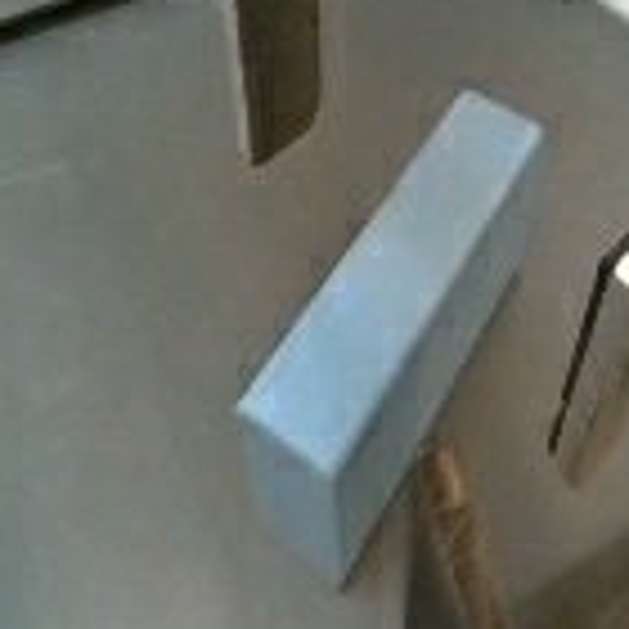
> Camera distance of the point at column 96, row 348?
About 21.5cm.
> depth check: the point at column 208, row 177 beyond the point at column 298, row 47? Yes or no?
yes
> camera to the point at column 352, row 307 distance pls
It's roughly 16.1cm from the lens.
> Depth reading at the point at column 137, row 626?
Close to 16.8cm.
